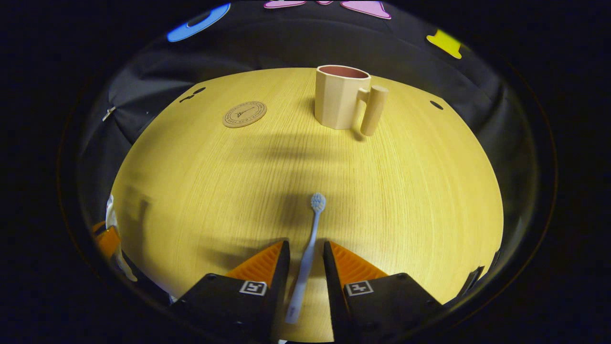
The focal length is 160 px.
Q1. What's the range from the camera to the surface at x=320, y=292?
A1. Roughly 10.9 centimeters from the viewpoint.

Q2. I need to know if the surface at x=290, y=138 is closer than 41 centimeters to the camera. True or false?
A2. true

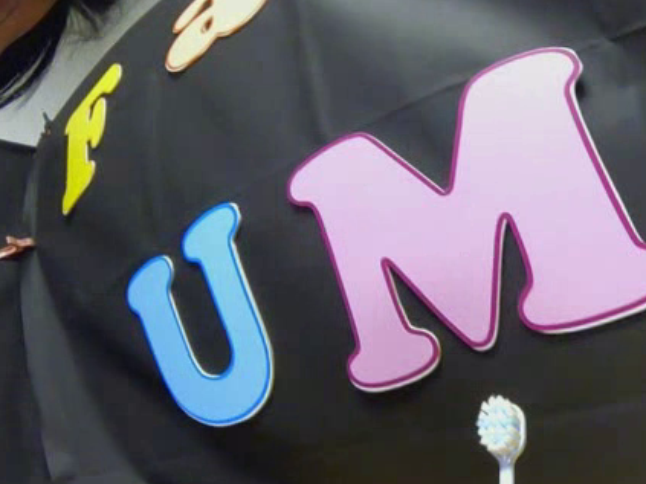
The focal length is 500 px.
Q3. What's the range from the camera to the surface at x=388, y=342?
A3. Roughly 50.5 centimeters from the viewpoint.

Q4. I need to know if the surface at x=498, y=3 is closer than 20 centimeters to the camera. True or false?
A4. false

